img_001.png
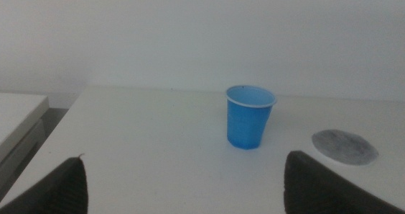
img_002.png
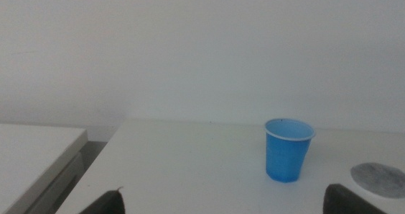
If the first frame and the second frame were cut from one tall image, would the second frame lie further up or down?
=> up
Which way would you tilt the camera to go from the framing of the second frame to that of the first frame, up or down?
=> down
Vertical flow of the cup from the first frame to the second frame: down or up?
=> down
